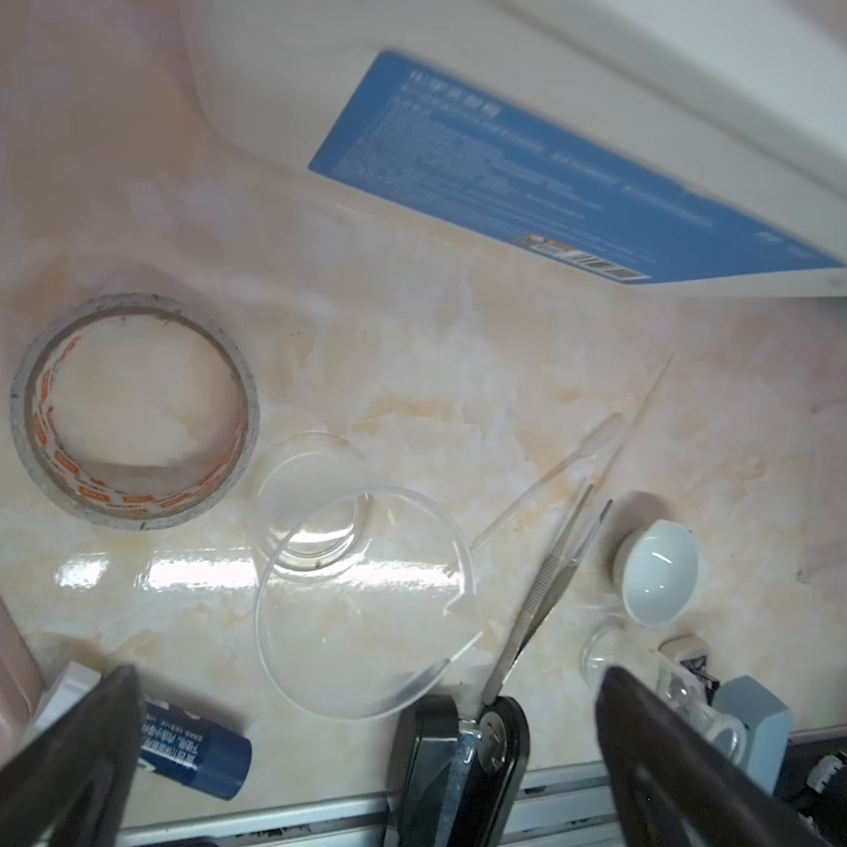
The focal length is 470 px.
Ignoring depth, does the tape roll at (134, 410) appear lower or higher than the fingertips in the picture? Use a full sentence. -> In the picture, the tape roll at (134, 410) appears higher than the fingertips.
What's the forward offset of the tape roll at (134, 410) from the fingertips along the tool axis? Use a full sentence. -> Measured along the approach axis, the fingertips are short of the tape roll at (134, 410) by 5.1 inches.
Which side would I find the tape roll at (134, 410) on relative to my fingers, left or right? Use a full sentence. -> To reach the tape roll at (134, 410), the hand has to go left.
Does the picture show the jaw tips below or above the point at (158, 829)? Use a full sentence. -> In the picture, the jaw tips are above the point at (158, 829).
